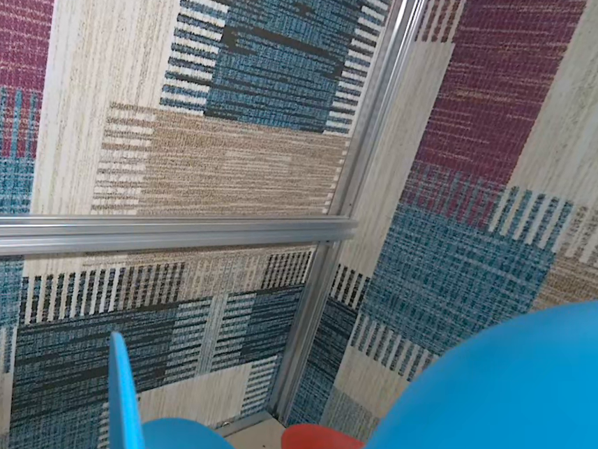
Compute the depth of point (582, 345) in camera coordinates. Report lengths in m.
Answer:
about 0.124 m
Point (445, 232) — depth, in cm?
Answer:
about 80.6 cm
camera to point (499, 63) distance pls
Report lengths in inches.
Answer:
about 30.2 in
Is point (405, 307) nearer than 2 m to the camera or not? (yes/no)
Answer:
yes
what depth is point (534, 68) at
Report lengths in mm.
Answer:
about 743 mm
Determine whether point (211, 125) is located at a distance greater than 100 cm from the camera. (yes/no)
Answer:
no
